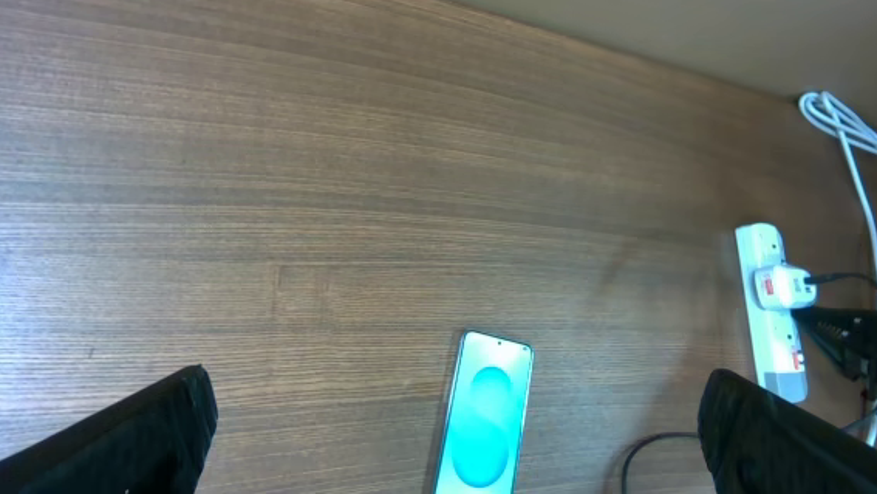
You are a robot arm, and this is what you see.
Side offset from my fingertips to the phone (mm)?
Right 21 mm
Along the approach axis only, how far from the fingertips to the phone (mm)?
244 mm
